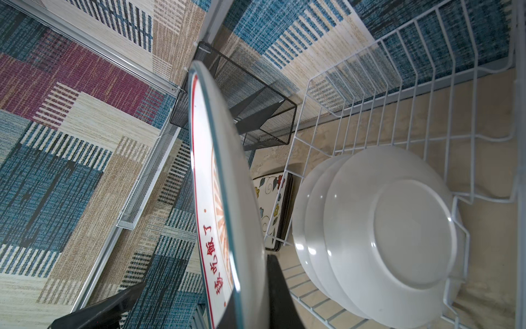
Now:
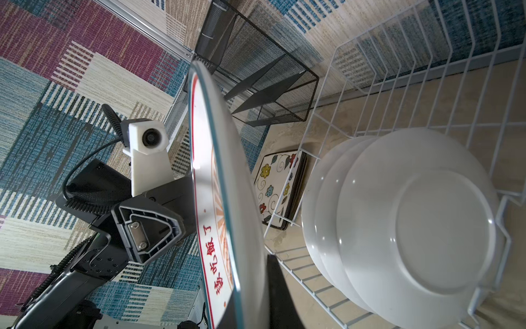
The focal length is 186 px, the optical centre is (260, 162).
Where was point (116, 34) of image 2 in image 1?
[103, 74]
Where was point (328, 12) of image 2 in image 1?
[299, 52]
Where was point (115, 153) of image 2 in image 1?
[99, 189]
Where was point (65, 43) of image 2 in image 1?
[50, 84]
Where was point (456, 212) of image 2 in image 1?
[421, 214]
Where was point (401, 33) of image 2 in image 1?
[361, 67]
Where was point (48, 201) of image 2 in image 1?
[21, 247]
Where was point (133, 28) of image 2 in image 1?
[119, 68]
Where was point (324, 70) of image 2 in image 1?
[301, 98]
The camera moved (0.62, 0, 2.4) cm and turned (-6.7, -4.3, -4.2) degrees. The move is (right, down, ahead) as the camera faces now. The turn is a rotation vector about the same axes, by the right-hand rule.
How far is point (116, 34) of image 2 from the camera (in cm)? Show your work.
Match in image 1: (103, 74)
Lens distortion: small, but non-square pixels can throw off triangulation
Depth by eye ≈ 63.1 cm
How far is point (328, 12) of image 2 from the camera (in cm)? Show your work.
Match in image 1: (299, 52)
Lens distortion: small, but non-square pixels can throw off triangulation
Depth by eye ≈ 36.5 cm
